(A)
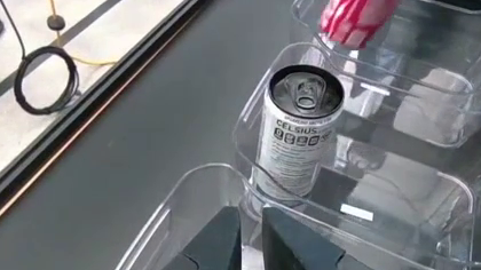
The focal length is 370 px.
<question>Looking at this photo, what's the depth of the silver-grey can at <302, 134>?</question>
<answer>265 millimeters</answer>
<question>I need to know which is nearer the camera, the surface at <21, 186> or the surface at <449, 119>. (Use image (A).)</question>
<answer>the surface at <21, 186></answer>
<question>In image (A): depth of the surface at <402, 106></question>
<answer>494 millimeters</answer>
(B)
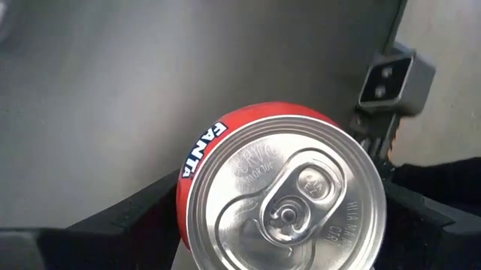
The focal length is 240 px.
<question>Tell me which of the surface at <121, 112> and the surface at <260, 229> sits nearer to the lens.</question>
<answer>the surface at <260, 229></answer>
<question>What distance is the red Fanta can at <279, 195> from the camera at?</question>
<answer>69 millimeters</answer>
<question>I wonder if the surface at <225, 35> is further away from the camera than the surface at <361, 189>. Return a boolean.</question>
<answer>true</answer>
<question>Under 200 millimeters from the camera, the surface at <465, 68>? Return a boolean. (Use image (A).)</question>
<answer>false</answer>
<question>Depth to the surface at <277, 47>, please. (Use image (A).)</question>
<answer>564 millimeters</answer>
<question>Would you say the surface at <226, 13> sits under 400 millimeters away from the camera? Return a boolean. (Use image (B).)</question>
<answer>true</answer>
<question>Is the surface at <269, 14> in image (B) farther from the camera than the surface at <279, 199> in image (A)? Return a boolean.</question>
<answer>false</answer>
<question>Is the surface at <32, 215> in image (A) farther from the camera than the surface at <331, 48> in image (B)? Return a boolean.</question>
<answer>true</answer>
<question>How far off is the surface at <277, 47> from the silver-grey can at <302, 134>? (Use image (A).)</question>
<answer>326 millimeters</answer>
